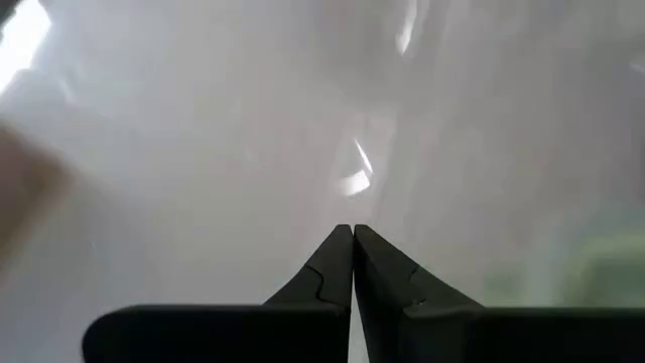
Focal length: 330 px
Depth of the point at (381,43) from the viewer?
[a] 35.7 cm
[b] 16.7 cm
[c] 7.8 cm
a
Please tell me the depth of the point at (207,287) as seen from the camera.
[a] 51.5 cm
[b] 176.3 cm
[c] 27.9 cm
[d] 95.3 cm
c
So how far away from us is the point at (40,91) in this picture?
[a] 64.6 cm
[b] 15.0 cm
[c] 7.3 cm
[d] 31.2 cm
d
